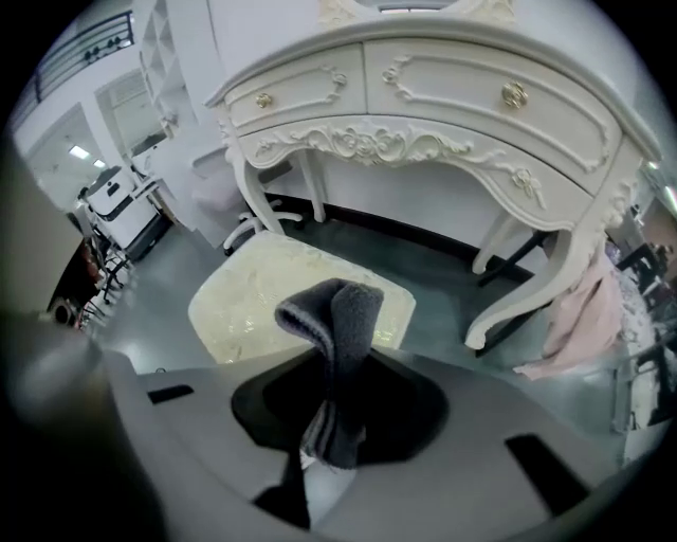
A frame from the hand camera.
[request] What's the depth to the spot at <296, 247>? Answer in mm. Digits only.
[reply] 278
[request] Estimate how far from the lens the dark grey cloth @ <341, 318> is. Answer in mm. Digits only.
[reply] 87
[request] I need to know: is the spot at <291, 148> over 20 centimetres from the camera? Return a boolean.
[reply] true
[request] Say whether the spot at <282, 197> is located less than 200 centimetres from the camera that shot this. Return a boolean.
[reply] true
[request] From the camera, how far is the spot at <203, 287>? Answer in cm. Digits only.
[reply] 24.4
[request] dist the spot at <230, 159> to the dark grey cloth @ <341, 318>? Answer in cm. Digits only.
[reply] 64.5
